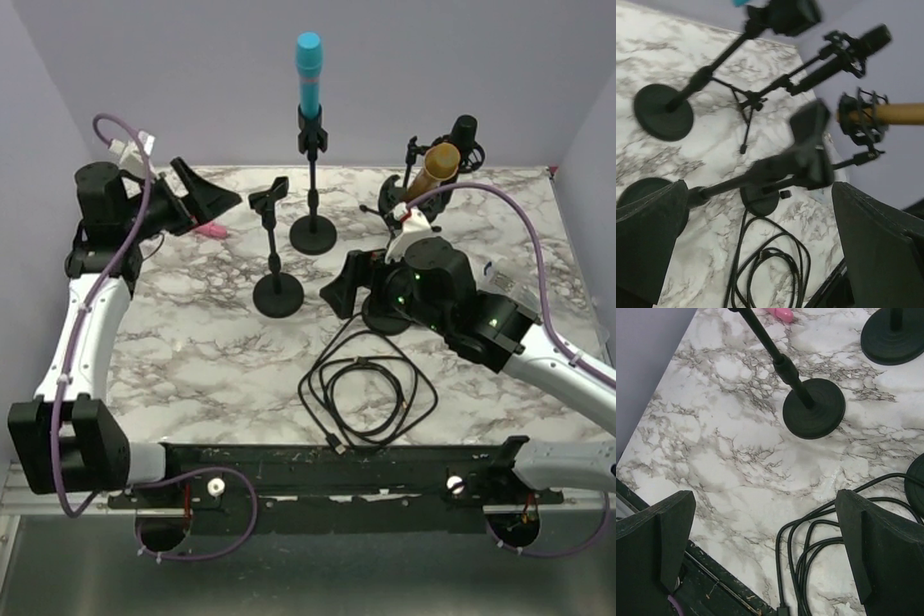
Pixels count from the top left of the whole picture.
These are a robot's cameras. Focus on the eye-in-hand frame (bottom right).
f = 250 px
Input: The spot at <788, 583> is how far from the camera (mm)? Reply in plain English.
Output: The spot at <788, 583> is at a depth of 391 millimetres.
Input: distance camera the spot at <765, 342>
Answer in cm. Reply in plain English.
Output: From where the picture was taken, the spot at <765, 342> is about 27.9 centimetres away.
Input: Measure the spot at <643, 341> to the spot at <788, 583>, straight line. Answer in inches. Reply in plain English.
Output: In the real scene, the spot at <643, 341> and the spot at <788, 583> are separated by 25.2 inches, point to point.
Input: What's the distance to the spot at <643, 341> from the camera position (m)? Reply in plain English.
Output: The spot at <643, 341> appears at a camera distance of 0.626 metres.
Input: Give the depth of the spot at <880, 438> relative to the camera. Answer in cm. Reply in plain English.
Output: The estimated depth of the spot at <880, 438> from the camera is 38.2 centimetres.
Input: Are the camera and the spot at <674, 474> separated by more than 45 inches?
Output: Nope.
